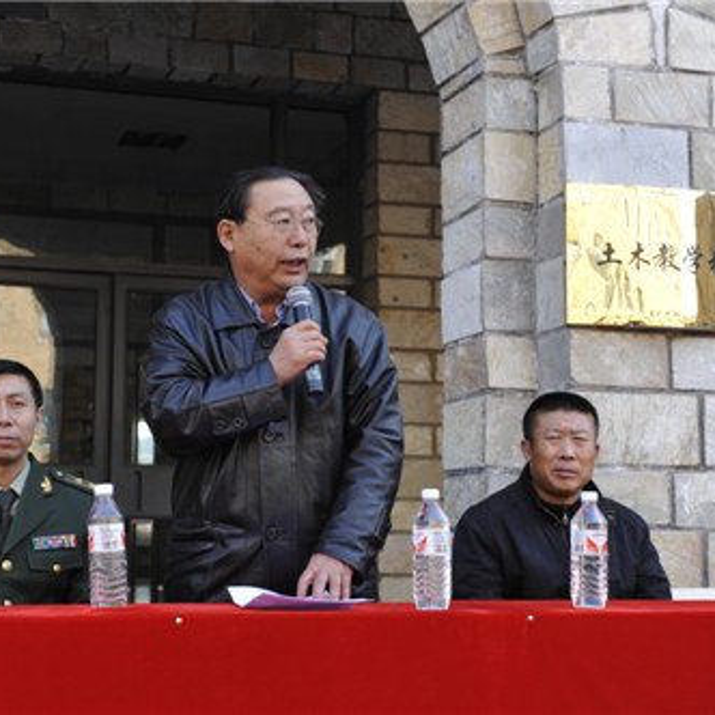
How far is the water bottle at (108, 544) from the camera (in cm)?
284.0
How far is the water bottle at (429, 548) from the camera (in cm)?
290.8
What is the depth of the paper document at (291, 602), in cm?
298.7
